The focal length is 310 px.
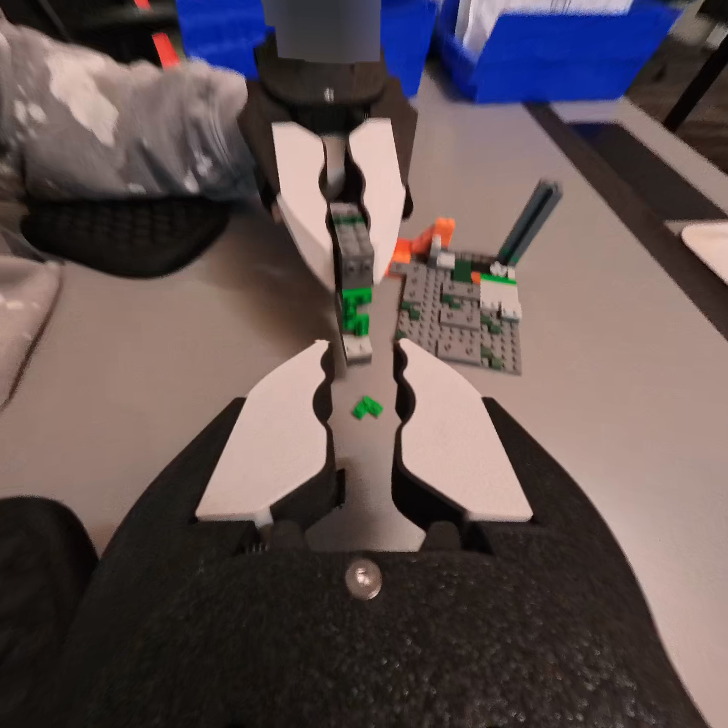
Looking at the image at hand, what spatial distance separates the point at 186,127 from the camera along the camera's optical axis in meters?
0.245

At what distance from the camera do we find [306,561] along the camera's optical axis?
5.2 cm

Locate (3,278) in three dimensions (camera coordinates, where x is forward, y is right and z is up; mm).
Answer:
(215, -253, 60)

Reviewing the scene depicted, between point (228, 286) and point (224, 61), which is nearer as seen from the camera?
point (228, 286)

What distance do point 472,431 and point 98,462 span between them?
22.0cm

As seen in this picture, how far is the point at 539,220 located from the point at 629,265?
0.444 ft

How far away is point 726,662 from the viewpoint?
0.146 metres

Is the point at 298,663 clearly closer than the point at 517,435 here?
Yes

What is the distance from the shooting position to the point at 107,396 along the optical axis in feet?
0.680

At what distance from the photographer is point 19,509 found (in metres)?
0.156

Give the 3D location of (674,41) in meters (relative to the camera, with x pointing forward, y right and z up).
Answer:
(3.340, 3.394, 3.522)

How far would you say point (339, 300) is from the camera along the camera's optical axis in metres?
0.179

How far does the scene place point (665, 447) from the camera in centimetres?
20.3

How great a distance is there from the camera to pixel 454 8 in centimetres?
53.2

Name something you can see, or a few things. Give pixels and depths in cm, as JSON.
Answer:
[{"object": "grey studded baseplate", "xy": [461, 327], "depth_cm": 24.5}, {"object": "column", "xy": [354, 307], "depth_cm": 17.0}]

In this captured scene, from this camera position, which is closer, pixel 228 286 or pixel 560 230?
pixel 228 286

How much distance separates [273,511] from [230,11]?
2.156ft

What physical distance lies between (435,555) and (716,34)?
586.6 cm
